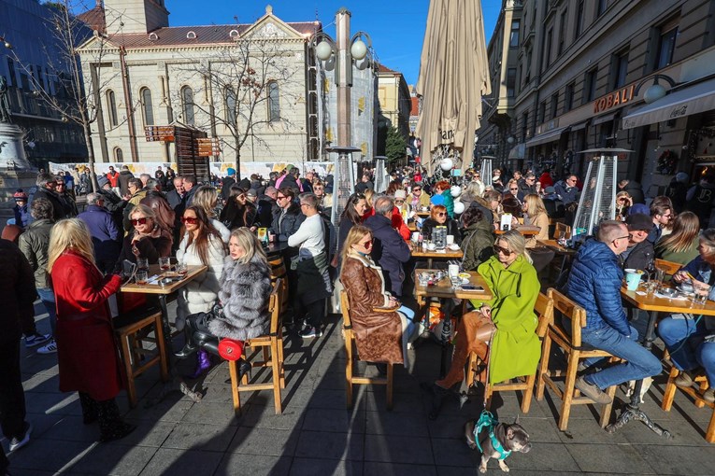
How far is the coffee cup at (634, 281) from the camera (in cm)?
358.8
